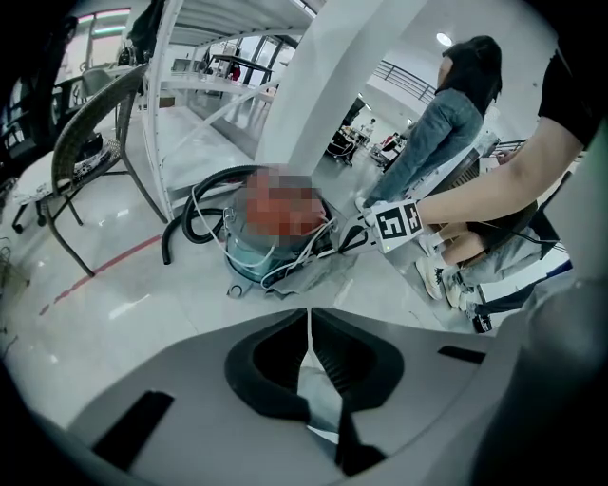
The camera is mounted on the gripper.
From point (316, 249), how far is the red vacuum cleaner at (250, 250)?
Answer:
18.9 cm
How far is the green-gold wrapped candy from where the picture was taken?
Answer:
I can't answer that: there isn't a green-gold wrapped candy in the photo.
